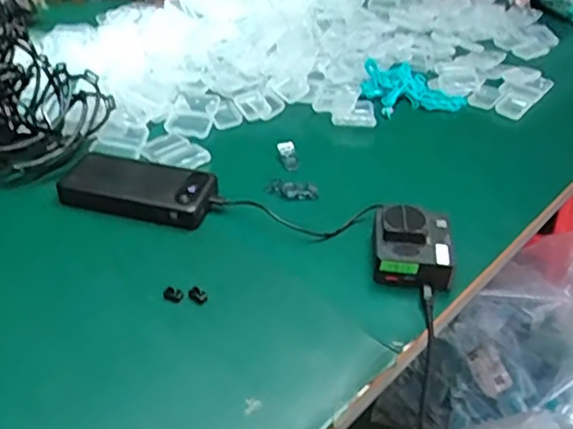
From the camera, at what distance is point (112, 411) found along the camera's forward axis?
0.464 meters

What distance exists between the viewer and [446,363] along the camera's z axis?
49.52 inches

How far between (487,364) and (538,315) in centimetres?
18.9

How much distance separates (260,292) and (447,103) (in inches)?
17.07

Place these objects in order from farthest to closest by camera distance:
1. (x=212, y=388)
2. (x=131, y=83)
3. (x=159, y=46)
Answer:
(x=159, y=46), (x=131, y=83), (x=212, y=388)

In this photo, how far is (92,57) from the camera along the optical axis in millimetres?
872

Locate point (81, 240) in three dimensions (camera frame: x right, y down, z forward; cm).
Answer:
(-20.0, 2.6, 59.6)

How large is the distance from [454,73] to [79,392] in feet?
2.198

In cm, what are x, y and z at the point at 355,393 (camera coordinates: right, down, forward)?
(5.5, 14.1, 47.9)

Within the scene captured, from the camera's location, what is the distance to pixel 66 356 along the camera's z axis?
49.7 cm

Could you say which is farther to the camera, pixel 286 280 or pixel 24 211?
pixel 24 211

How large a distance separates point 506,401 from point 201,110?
2.603 feet

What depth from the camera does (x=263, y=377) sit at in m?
0.494

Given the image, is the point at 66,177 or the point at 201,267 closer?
the point at 201,267

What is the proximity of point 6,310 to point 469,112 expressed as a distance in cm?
62.3

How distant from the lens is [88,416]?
460 millimetres

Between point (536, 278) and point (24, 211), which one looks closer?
point (24, 211)

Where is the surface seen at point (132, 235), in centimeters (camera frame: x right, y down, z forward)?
(-15.2, 2.1, 60.3)

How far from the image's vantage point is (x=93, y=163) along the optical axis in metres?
0.670

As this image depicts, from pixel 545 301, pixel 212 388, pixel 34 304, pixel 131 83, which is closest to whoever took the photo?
pixel 212 388

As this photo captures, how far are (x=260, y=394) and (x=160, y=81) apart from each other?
1.698 ft

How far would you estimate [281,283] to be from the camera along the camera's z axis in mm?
564

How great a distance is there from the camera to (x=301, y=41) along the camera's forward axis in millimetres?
919
